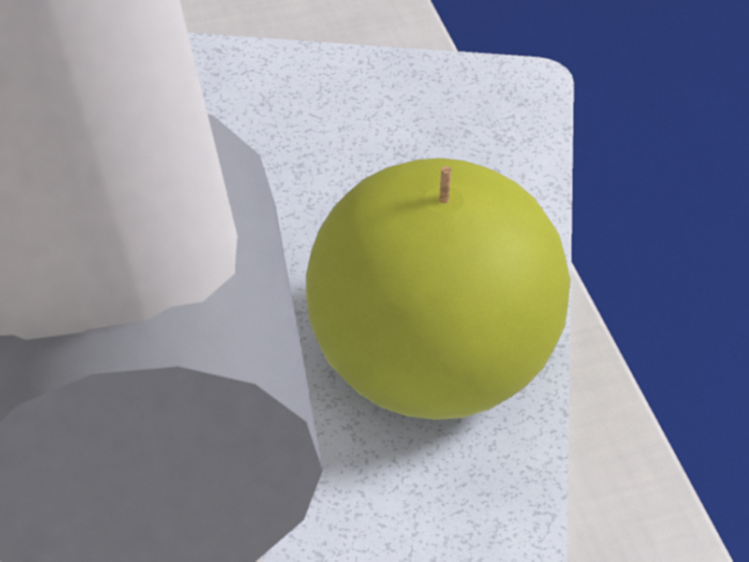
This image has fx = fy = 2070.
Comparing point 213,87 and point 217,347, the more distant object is point 213,87.
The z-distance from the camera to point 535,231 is 51 centimeters.
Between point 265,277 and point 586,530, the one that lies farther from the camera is point 586,530.
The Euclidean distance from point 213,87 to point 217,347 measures 34 centimeters.
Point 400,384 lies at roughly 51 centimeters from the camera.
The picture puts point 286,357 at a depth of 31 centimeters.
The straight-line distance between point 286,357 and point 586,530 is 23 centimeters.
